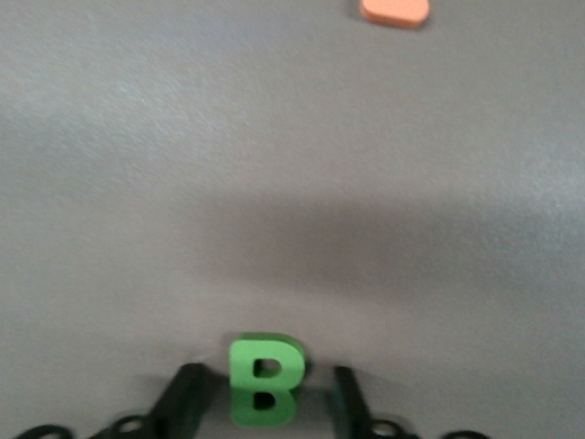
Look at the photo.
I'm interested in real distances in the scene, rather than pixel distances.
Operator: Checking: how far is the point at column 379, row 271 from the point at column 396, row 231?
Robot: Approx. 1.5 centimeters
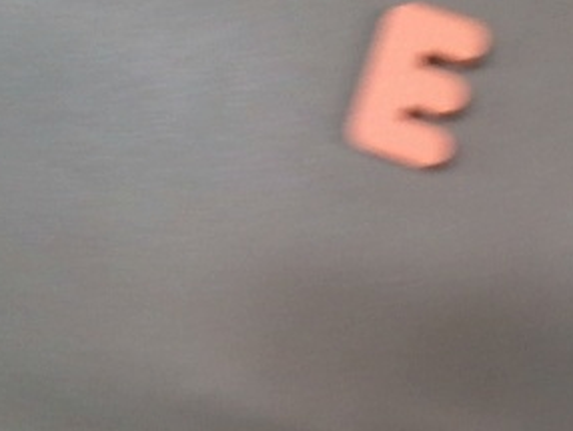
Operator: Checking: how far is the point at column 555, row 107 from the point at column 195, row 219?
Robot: Approx. 8.5 centimeters
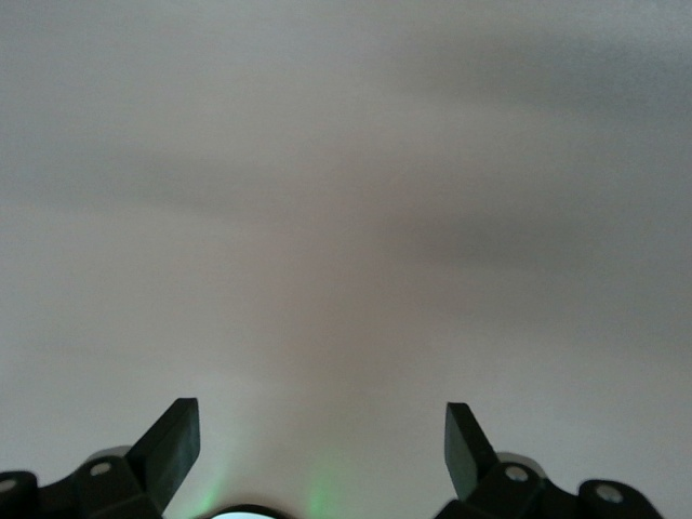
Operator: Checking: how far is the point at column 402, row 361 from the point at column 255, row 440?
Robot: Approx. 20.4 centimeters
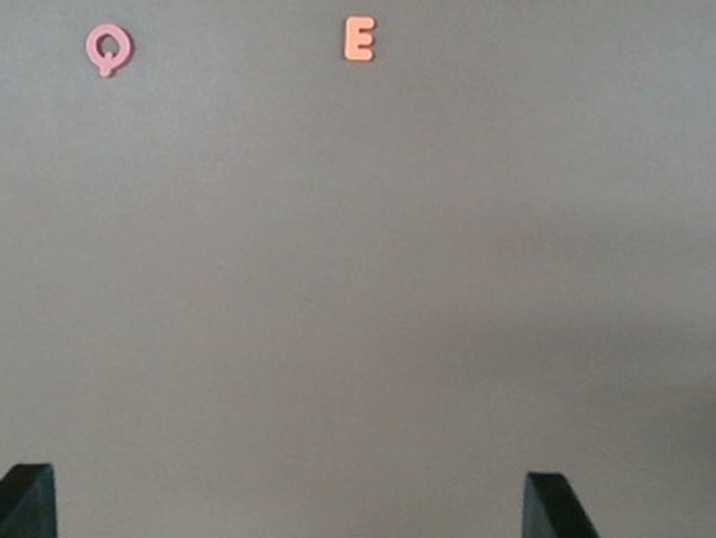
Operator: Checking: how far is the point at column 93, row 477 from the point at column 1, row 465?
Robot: Approx. 7.5 centimeters
